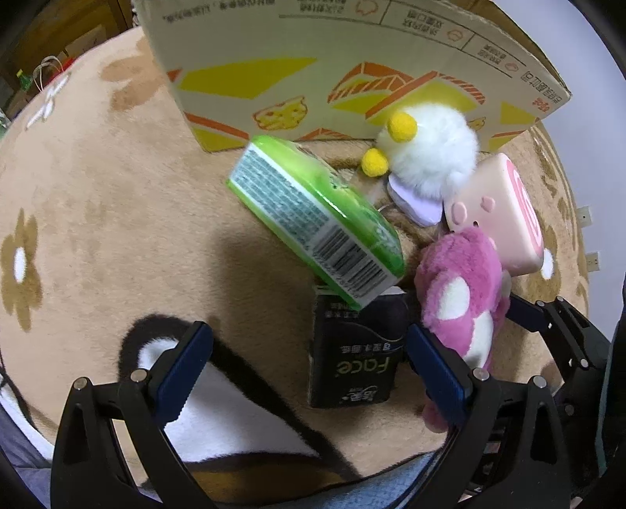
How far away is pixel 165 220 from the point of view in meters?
0.12

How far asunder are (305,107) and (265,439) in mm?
191

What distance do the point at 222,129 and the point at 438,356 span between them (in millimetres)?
146

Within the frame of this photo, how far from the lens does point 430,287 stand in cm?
9.5

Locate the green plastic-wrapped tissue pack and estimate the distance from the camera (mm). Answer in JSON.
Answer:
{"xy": [313, 219], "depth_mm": 83}

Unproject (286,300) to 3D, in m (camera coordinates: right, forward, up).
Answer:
(-0.012, 0.127, -0.024)

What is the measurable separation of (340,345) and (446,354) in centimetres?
4.7

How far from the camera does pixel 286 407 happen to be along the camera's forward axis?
0.12m

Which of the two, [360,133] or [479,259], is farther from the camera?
[360,133]

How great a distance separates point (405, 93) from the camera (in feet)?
0.31

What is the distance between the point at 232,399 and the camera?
0.379ft

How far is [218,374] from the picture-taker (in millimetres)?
116

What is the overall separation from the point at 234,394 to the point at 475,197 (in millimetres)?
173

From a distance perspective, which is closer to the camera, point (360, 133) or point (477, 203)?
point (477, 203)

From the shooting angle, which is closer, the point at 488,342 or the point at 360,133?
the point at 488,342

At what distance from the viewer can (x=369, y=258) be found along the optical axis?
3.23 inches

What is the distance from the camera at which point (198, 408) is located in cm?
11.1

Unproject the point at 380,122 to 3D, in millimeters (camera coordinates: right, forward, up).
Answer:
(42, 123, 79)
